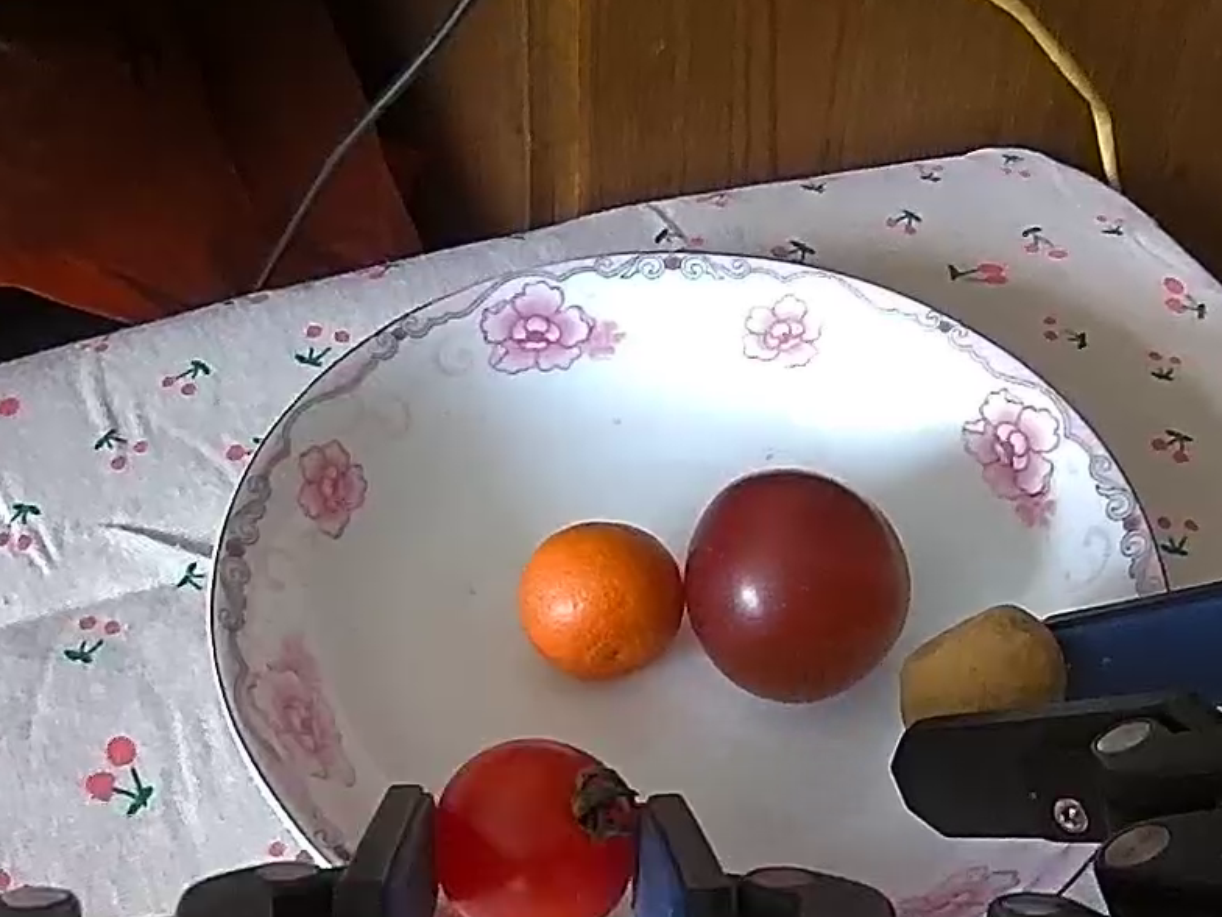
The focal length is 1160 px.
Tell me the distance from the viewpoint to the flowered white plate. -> 26.4cm
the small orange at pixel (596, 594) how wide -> 3.0cm
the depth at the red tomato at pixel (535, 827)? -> 14.6cm
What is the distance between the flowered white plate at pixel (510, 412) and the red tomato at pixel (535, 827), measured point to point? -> 13.6cm
